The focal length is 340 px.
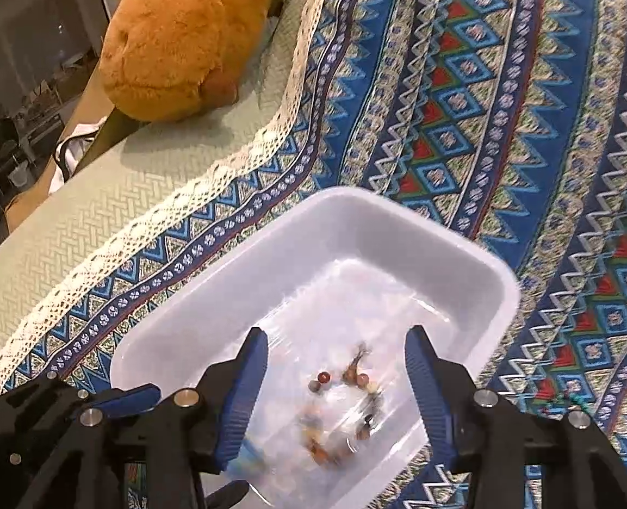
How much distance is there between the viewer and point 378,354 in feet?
0.879

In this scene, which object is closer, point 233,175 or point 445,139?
point 445,139

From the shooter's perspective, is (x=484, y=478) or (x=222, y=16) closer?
(x=484, y=478)

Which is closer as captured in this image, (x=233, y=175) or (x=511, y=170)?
(x=511, y=170)

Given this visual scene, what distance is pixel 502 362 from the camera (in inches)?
9.28

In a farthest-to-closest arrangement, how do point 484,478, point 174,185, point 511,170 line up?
point 174,185 → point 511,170 → point 484,478

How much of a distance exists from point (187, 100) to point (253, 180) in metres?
0.128

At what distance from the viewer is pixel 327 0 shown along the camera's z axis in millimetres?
323

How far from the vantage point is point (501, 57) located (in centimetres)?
21.3

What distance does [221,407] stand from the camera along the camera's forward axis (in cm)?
7.7

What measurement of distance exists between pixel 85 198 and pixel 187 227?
0.170 meters

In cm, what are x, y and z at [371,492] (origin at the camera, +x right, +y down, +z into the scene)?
(2.9, 12.7, 14.2)

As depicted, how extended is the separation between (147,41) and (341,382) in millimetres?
397

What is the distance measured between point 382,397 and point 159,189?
0.328m

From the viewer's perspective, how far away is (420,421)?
0.164 metres

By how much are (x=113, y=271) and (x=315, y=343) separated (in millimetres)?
228

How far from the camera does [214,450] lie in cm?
6.4

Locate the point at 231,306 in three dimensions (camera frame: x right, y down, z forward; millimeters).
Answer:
(-72, 46, 285)

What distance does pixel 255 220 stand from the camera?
0.361 meters

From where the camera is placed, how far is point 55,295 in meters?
0.289

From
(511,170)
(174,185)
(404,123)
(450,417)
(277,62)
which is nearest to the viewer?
(450,417)

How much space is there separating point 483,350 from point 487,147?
0.169 meters

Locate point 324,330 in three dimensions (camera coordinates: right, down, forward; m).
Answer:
(0.010, 0.069, 0.294)
